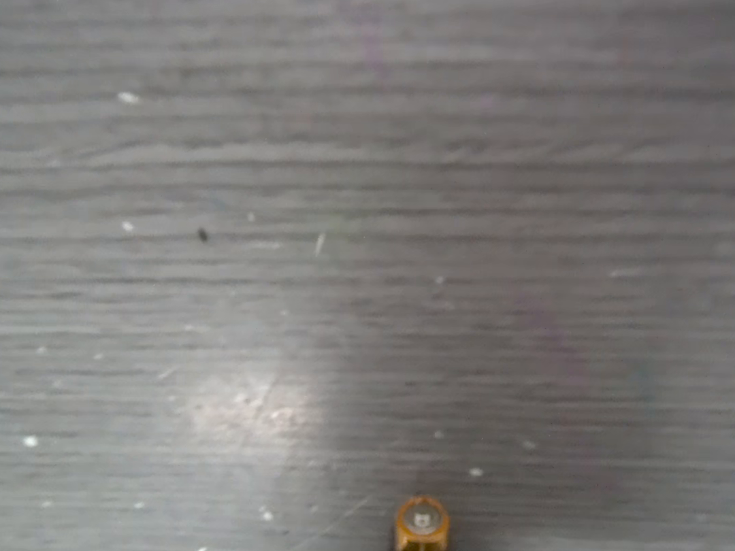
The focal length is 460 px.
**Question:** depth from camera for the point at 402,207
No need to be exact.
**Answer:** ~78 millimetres

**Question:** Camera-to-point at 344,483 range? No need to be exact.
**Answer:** ~92 millimetres

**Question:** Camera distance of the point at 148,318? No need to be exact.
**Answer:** ~90 millimetres

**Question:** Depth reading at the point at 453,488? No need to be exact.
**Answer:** ~88 millimetres

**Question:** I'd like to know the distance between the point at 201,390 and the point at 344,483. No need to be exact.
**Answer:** ~33 millimetres

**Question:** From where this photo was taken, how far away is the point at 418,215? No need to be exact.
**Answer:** ~78 millimetres

